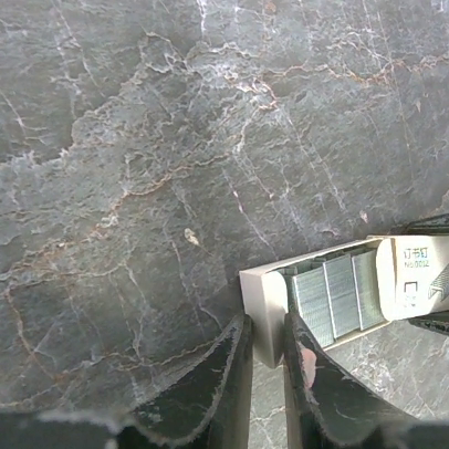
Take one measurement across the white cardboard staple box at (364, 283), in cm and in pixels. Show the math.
True span ≈ 3.2 cm
Opposite edges: (353, 241), (377, 329)
Apparent span = √((377 − 353)² + (329 − 241)²) = 91 px
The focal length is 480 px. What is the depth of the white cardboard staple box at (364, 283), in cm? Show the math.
Depth = focal length × true span ÷ apparent span = 480 × 3.2 ÷ 91 = 16.9 cm
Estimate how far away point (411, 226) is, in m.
0.190
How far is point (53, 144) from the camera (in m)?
0.119
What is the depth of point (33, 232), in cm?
11.7
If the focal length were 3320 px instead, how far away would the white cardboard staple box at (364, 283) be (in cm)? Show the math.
Depth = focal length × true span ÷ apparent span = 3320 × 3.2 ÷ 91 = 116.7 cm
